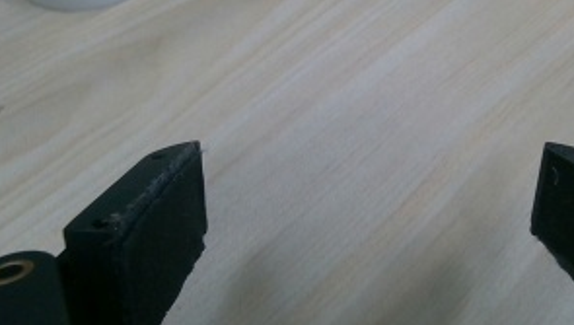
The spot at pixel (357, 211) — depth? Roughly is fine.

Approximately 13 centimeters.

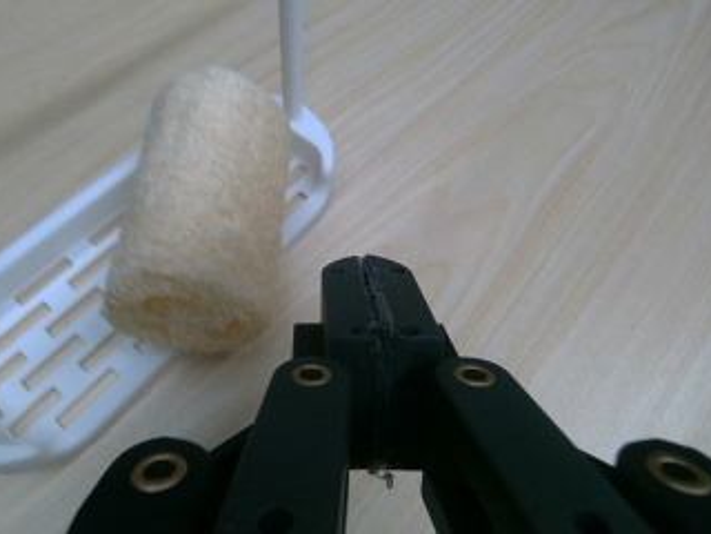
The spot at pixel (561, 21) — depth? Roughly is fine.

Approximately 27 centimeters.

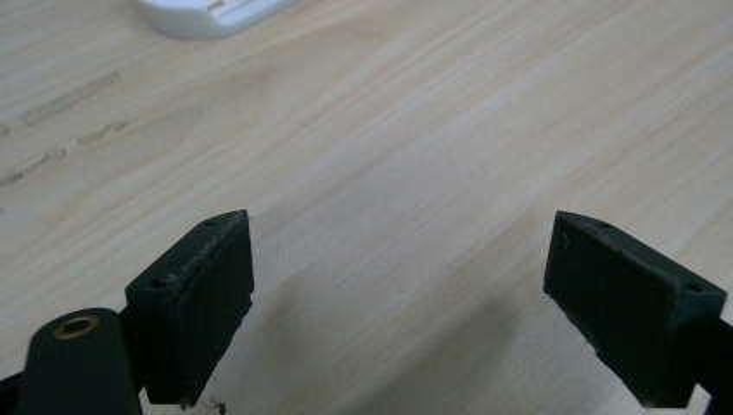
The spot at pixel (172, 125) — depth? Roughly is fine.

Approximately 14 centimeters.

